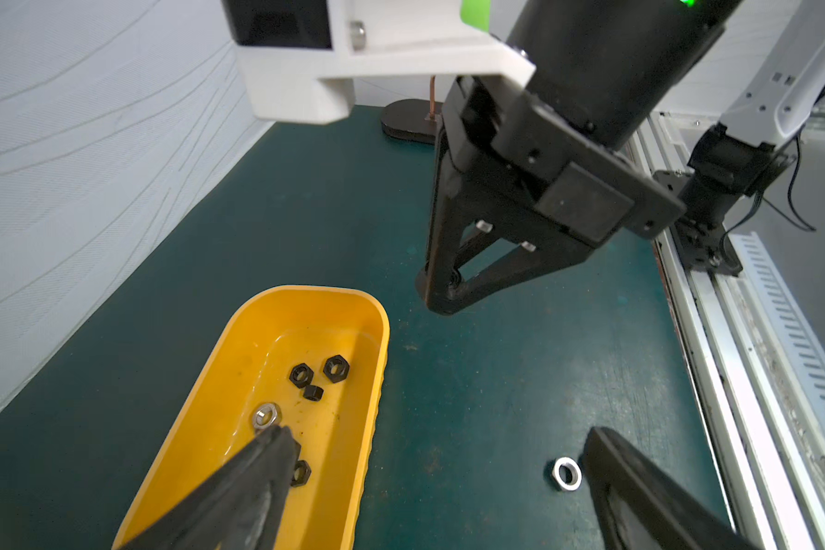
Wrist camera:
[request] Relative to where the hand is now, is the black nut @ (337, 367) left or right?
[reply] left
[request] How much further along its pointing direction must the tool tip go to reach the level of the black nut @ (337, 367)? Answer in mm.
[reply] 199 mm
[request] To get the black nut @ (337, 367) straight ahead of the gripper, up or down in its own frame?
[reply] down
